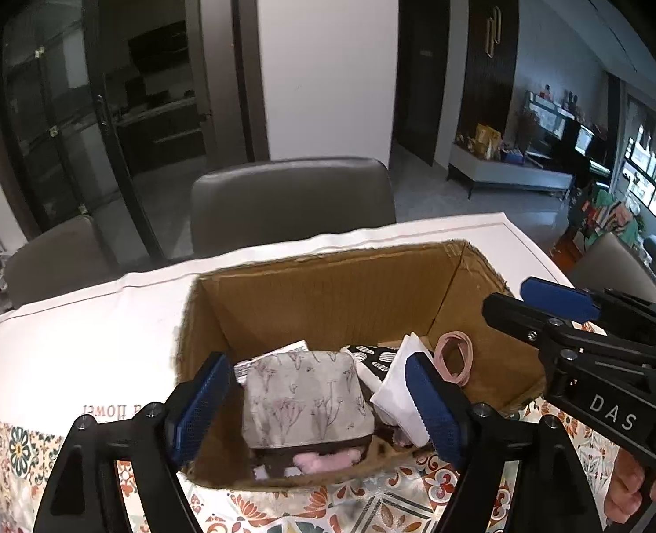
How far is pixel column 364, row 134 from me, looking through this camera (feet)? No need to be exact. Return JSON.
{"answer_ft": 4}
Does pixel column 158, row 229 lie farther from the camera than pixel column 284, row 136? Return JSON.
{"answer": true}
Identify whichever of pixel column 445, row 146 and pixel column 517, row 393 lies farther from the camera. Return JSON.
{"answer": "pixel column 445, row 146"}
